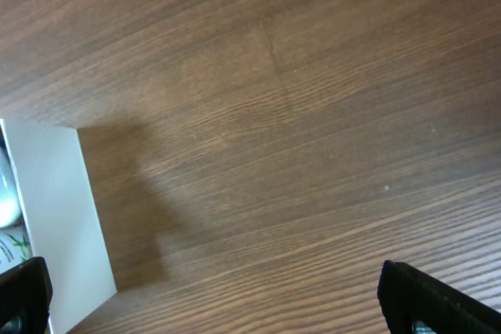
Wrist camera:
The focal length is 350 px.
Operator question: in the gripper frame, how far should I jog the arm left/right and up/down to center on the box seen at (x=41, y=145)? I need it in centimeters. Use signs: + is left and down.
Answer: (16.9, 5.7)
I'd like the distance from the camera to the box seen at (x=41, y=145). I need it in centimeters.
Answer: 31.5
